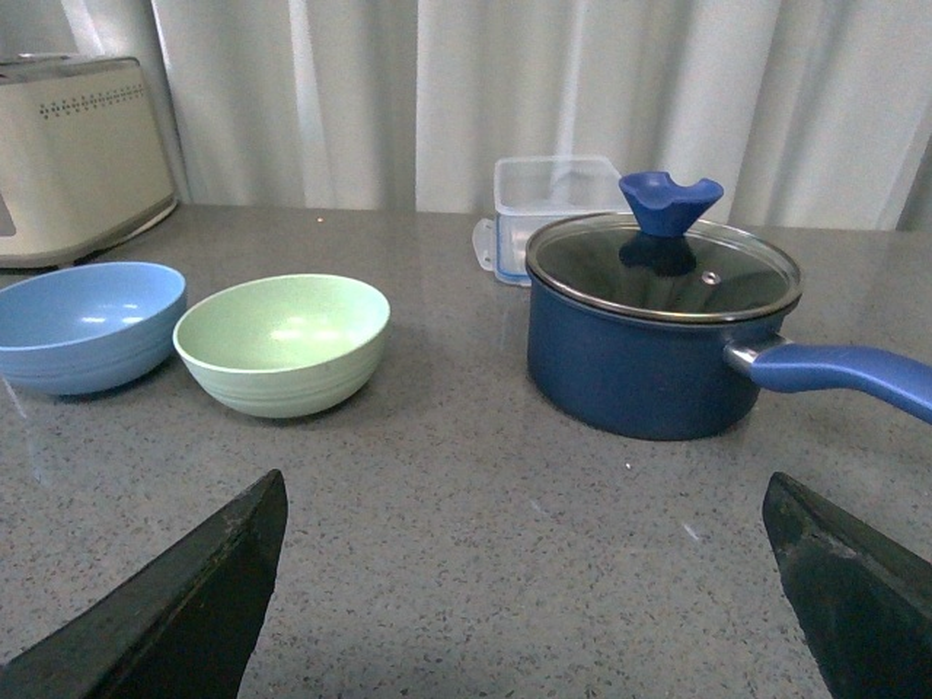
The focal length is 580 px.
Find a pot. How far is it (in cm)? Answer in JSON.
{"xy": [656, 324], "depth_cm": 30.1}
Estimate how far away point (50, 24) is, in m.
0.679
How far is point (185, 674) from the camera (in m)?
0.071
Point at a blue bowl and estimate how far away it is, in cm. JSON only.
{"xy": [79, 324], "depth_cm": 43.9}
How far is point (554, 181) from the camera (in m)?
0.709
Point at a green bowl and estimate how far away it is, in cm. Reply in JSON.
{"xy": [277, 345], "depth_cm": 42.1}
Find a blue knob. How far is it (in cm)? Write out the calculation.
Pixel: (667, 207)
Opposite edges: (629, 204), (711, 204)
Size in the image = 711 − 629 = 82 px
True size ≈ 4.5 cm
Distance from the camera = focal length × true size / size in the image = 580 × 4.5 / 82 = 31.8 cm
